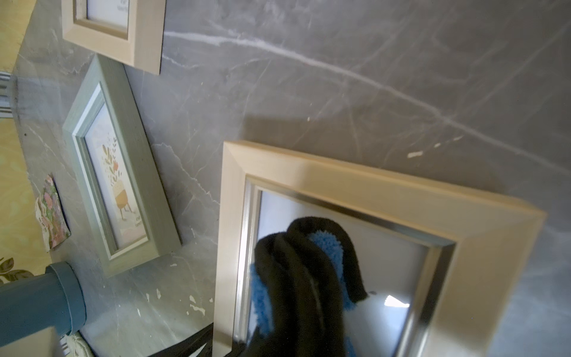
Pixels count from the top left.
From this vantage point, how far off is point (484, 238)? Somewhere near 0.073 m.
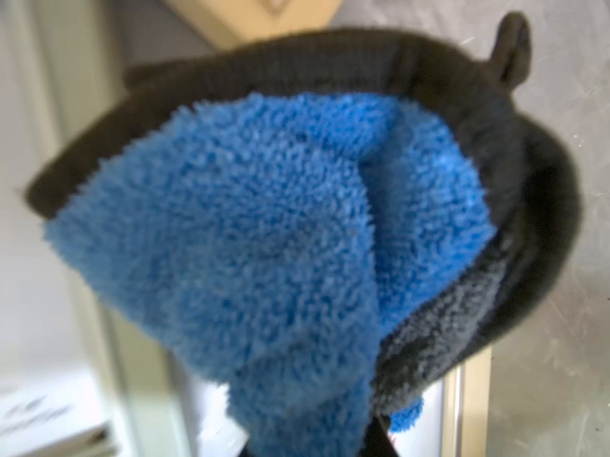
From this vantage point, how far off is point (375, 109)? Somewhere near 0.054 m.
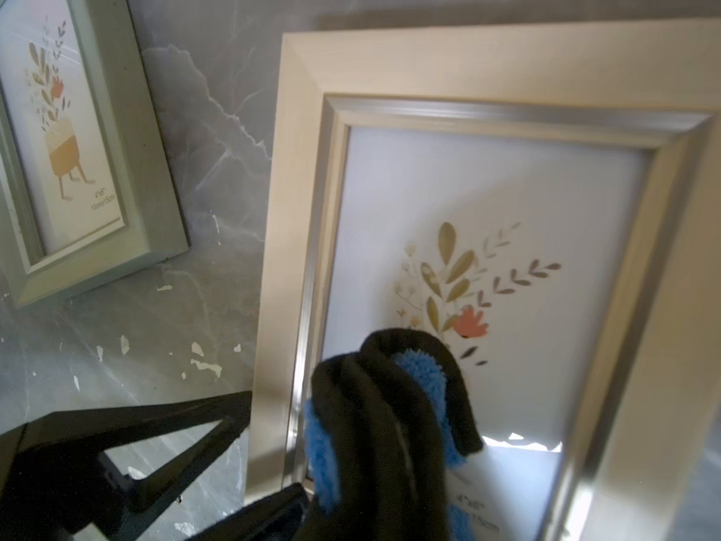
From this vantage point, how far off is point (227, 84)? Somewhere near 0.145 m.
